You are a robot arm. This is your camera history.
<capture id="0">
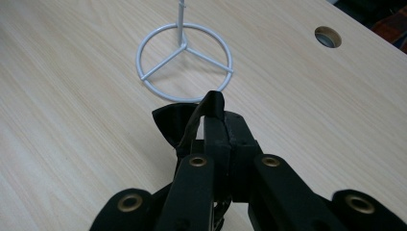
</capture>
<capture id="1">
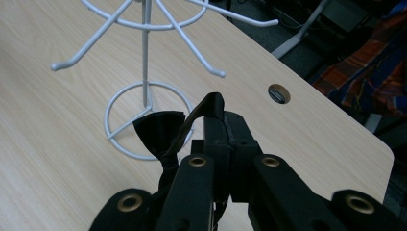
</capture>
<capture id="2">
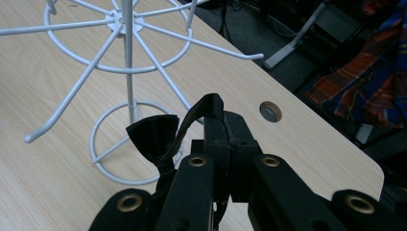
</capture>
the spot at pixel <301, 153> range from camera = 39 cm
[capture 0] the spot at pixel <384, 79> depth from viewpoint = 34 cm
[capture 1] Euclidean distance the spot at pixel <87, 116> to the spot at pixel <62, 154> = 6 cm
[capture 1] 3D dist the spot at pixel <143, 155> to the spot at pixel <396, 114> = 96 cm
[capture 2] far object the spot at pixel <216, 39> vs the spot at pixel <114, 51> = the spot at pixel <216, 39>
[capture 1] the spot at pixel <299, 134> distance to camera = 38 cm
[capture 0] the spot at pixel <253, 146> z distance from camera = 8 cm
